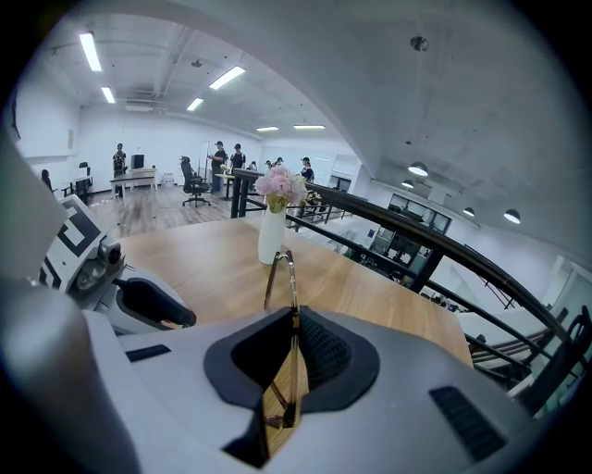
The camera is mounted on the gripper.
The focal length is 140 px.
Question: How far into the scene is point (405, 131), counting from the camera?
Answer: about 2365 millimeters

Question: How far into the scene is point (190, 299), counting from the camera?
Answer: about 253 millimeters

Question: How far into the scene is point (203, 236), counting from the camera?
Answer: about 496 millimeters

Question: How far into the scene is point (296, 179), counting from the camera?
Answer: about 293 millimeters

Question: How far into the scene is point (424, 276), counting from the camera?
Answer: about 524 millimeters

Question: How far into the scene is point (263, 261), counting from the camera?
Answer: about 445 millimeters

